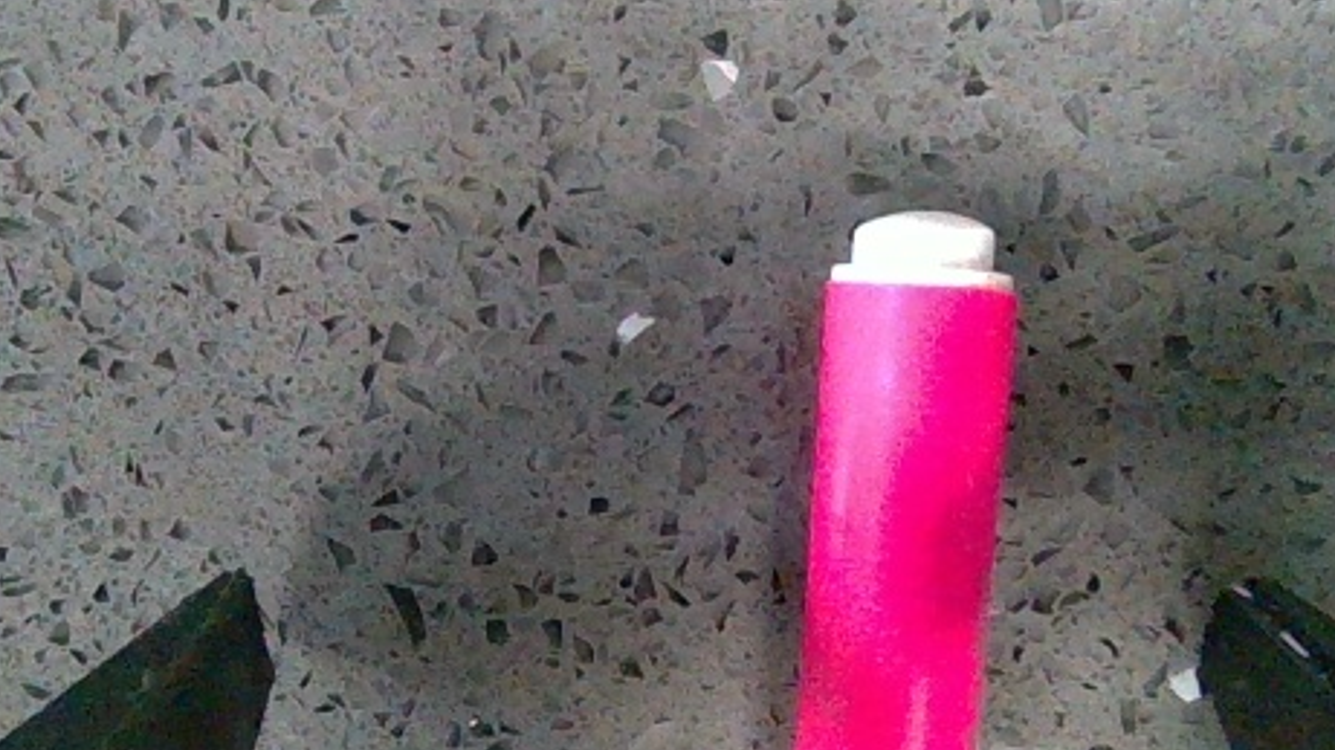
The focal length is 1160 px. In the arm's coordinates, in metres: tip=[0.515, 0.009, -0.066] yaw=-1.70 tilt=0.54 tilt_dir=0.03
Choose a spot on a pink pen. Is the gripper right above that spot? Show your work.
Pink pen: pixel (922, 317)
Spot straight below the gripper: (715, 611)
Offset right in the picture ≈ 0.016 m
Offset up in the picture ≈ 0.026 m
Picture right, in the arm's axes = (cos(yaw), sin(yaw)) = (cos(-1.70), sin(-1.70)) = (-0.129, -0.992)
Picture up, in the arm's axes = (-sin(yaw), cos(yaw)) = (0.992, -0.129)
Move = offset right * picture right + offset up * picture up = 0.016 * (-0.129, -0.992) + 0.026 * (0.992, -0.129) = (0.024, -0.019) m
Target = tip + move = (0.515, 0.009) + (0.024, -0.019) = (0.539, -0.010) m
Distance to move = sqrt(0.024^2 + (-0.019)^2) = 0.031 m
Lined up (within 0.02 m)? 0.031 >= 0.02, so no
